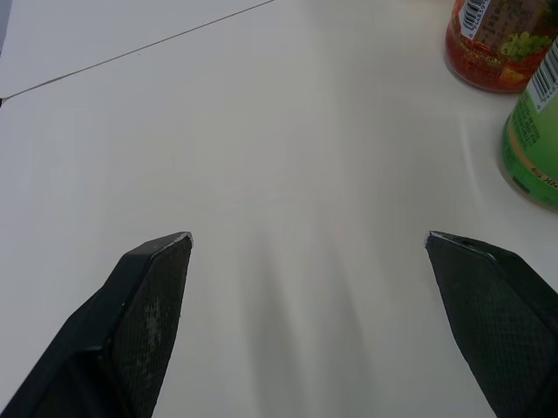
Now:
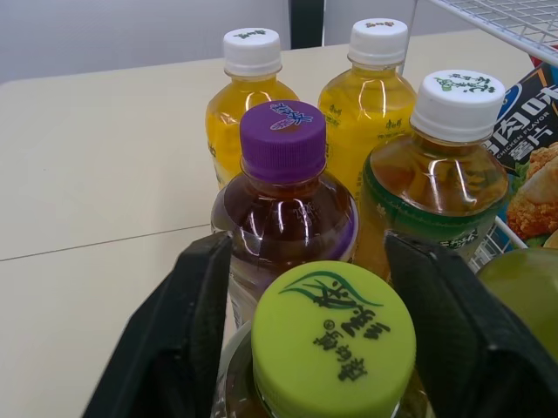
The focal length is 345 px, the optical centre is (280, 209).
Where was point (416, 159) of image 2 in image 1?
out of view
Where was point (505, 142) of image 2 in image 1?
out of view
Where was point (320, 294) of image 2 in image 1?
moved
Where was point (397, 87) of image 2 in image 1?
out of view
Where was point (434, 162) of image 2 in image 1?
out of view
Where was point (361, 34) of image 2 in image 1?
out of view
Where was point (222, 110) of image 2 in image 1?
out of view
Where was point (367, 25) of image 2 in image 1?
out of view
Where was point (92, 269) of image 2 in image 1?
[236, 39]
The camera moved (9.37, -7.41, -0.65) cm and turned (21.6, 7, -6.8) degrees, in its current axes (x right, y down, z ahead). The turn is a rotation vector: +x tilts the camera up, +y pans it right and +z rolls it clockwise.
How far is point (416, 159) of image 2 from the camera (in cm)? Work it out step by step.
Same point in image 1: out of view, so can't triangulate
Depth ≈ 14.2 cm
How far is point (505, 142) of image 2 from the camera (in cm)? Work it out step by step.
Same point in image 1: out of view, so can't triangulate
Depth ≈ 23.6 cm
